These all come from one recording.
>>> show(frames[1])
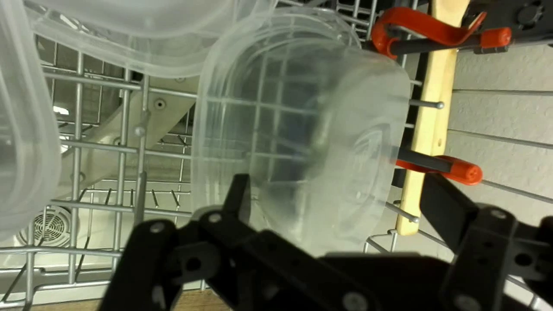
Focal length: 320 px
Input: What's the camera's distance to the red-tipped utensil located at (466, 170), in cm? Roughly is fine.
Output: 20
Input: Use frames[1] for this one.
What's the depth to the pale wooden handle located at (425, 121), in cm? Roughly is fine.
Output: 29
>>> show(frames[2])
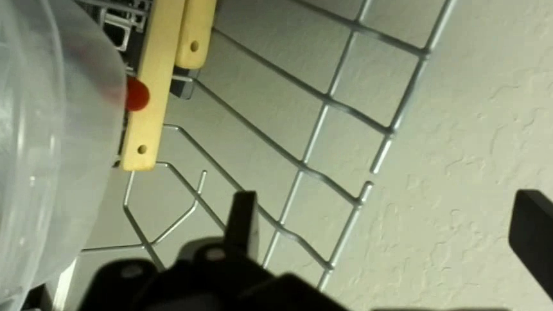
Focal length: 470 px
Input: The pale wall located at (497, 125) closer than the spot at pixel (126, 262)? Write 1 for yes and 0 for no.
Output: 0
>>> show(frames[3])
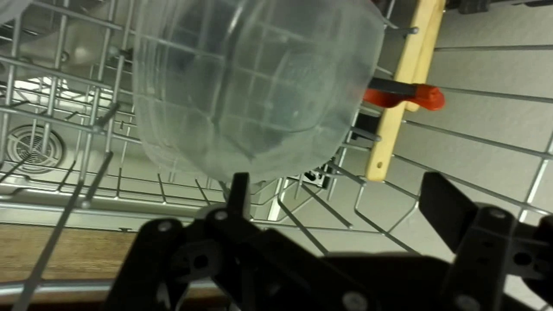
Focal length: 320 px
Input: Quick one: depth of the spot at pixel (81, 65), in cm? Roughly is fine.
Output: 24
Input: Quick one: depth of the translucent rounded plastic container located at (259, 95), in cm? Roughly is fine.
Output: 19
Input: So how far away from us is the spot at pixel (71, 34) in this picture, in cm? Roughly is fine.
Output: 23
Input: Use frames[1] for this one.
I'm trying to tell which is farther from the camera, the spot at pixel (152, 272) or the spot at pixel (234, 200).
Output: spot at pixel (234, 200)
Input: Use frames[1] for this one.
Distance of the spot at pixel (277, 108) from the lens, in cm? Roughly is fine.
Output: 16
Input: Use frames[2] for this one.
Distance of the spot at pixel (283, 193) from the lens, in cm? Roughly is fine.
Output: 46
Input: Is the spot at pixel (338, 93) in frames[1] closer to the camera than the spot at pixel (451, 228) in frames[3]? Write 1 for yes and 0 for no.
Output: 0
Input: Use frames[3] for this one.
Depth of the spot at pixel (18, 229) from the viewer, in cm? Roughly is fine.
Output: 72
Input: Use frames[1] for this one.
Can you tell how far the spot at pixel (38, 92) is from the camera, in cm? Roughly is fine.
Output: 11
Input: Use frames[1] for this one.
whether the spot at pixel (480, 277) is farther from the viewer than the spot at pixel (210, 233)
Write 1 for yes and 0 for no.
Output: 0
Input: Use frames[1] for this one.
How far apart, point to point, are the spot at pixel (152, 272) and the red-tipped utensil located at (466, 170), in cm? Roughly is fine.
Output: 19
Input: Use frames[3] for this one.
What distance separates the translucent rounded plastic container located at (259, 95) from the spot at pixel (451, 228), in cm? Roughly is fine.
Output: 12
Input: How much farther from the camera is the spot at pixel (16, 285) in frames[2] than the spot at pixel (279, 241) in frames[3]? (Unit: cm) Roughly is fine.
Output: 9
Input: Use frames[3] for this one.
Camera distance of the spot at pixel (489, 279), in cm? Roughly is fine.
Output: 8
